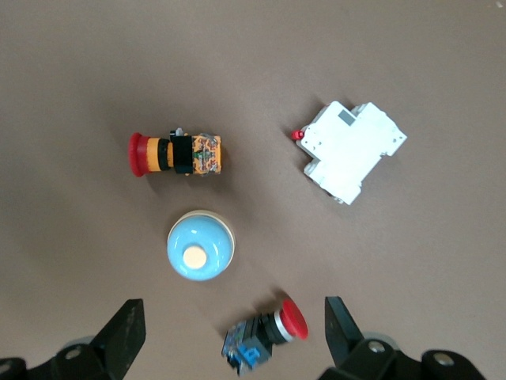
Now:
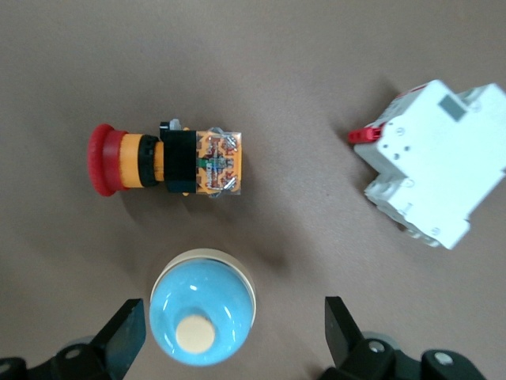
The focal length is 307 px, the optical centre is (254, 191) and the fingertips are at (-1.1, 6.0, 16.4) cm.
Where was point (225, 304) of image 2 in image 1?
[213, 241]
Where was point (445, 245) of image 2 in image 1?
[346, 202]
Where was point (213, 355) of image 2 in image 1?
[205, 272]
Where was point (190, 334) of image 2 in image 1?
[192, 257]
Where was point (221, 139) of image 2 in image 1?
[207, 140]
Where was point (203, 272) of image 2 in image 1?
[200, 223]
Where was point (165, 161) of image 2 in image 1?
[174, 154]
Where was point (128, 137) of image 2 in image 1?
[151, 140]
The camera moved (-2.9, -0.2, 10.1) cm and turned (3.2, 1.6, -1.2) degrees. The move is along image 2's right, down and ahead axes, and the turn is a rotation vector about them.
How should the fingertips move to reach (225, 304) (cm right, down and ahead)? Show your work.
Match in image 1: (213, 241)
Lens distortion: small
With the camera's turn undone = (213, 241) rotated by (-3.2, -1.6, 1.2) degrees = (203, 258)
Disparity in y = 258 - 304 = -46 px
Pixels from centre = 258 - 191 = 67 px
Depth = (focal length · move down - pixels from centre · move ahead) / disparity = (307 · (-0.2) - 67 · 10.1) / (-46) = (-61.4 - 676.7) / (-46) = -738.1 / (-46) = 16.0 cm
Right of the camera = (x - centre x) · depth / focal length = (225 - 254) · 16.0 / 307 = -1.5 cm
Down from the camera = (y - centre y) · depth / focal length = (304 - 191) · 16.0 / 307 = 5.9 cm
From the fingertips = (right, down, depth) - fingertips = (-1.5, 5.9, 16.0) - (-1.1, 6.0, 16.4) = (-0.4, -0.1, -0.4) cm
Would closing now pinch that exact spot? yes
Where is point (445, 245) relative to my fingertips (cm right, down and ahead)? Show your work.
Match in image 1: (346, 202)
Lens distortion: small
With the camera's turn undone = (346, 202) rotated by (-3.2, -1.6, 1.2) degrees = (337, 221)
Disparity in x = 337 - 445 = -108 px
Pixels from centre = 337 - 254 = 83 px
Depth = (focal length · move right - pixels from centre · move ahead) / disparity = (307 · (-2.9) - 83 · 10.1) / (-108) = (-890.3 - 838.3) / (-108) = -1728.6 / (-108) = 16.0 cm
Right of the camera = (x - centre x) · depth / focal length = (445 - 254) · 16.0 / 307 = 10.0 cm
Down from the camera = (y - centre y) · depth / focal length = (245 - 191) · 16.0 / 307 = 2.8 cm
From the fingertips = (right, down, depth) - fingertips = (10.0, 2.8, 16.0) - (-1.1, 6.0, 16.4) = (11.1, -3.2, -0.4) cm
Would closing now pinch that exact spot? no
